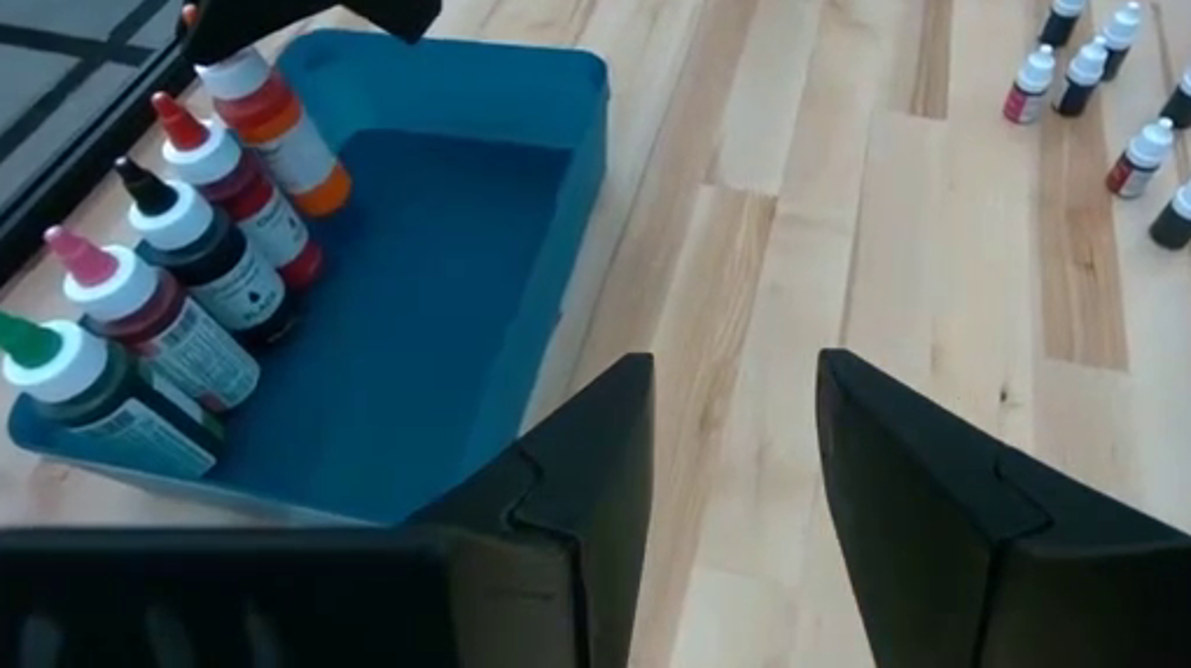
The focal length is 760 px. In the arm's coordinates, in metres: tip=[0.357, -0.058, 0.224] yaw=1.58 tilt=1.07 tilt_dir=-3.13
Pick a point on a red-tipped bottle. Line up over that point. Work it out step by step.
Red-tipped bottle: at (209, 157)
Going straight down, the gripper lands: below the image
Error right in the image ≈ -0.214 m
Error up in the image ≈ 0.192 m
Image right, in the arm's axes = (cos(yaw), sin(yaw)) = (cos(1.58), sin(1.58)) = (-0.009, 1.000)
Image up, in the arm's axes = (-sin(yaw), cos(yaw)) = (-1.000, -0.009)
Move = error right * image right + error up * image up = -0.214 * (-0.009, 1.000) + 0.192 * (-1.000, -0.009) = (-0.190, -0.216) m
Target = tip + move = (0.357, -0.058) + (-0.190, -0.216) = (0.167, -0.274) m
Length of the move = sqrt((-0.190)^2 + (-0.216)^2) = 0.288 m
Lined up before moving (within 0.02 m)? 0.288 >= 0.02, so no
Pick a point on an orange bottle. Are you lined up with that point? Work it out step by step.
Orange bottle: at (255, 99)
Going straight down, the gripper lands: below the image
Error right in the image ≈ -0.201 m
Error up in the image ≈ 0.224 m
Image right, in the arm's axes = (cos(yaw), sin(yaw)) = (cos(1.58), sin(1.58)) = (-0.009, 1.000)
Image up, in the arm's axes = (-sin(yaw), cos(yaw)) = (-1.000, -0.009)
Move = error right * image right + error up * image up = -0.201 * (-0.009, 1.000) + 0.224 * (-1.000, -0.009) = (-0.222, -0.203) m
Target = tip + move = (0.357, -0.058) + (-0.222, -0.203) = (0.135, -0.261) m
Length of the move = sqrt((-0.222)^2 + (-0.203)^2) = 0.301 m
Lined up (within 0.02 m)? 0.301 >= 0.02, so no
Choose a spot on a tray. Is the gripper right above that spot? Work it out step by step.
Tray: at (463, 122)
Going straight down, the gripper lands: below the image
Error right in the image ≈ -0.138 m
Error up in the image ≈ 0.305 m
Image right, in the arm's axes = (cos(yaw), sin(yaw)) = (cos(1.58), sin(1.58)) = (-0.009, 1.000)
Image up, in the arm's axes = (-sin(yaw), cos(yaw)) = (-1.000, -0.009)
Move = error right * image right + error up * image up = -0.138 * (-0.009, 1.000) + 0.305 * (-1.000, -0.009) = (-0.304, -0.141) m
Target = tip + move = (0.357, -0.058) + (-0.304, -0.141) = (0.053, -0.199) m
Length of the move = sqrt((-0.304)^2 + (-0.141)^2) = 0.335 m
Lined up (within 0.02 m)? 0.335 >= 0.02, so no
